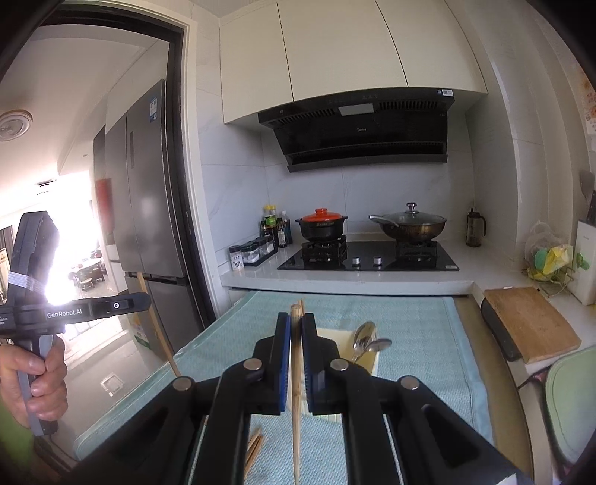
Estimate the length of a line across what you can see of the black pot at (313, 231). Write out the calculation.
Real size ≈ 19.8 cm
Opposite edges: (301, 231), (343, 228)
Size in the image = √((343 − 301)² + (231 − 228)²) = 42 px
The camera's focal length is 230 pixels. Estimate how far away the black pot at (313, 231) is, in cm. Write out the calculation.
Depth = focal length × real size ÷ size in the image = 230 × 19.8 ÷ 42 = 108.4 cm
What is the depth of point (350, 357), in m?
0.395
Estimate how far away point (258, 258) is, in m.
1.106
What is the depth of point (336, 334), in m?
0.415
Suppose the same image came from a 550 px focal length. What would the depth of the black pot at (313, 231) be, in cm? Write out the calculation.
Depth = focal length × real size ÷ size in the image = 550 × 19.8 ÷ 42 = 259.3 cm
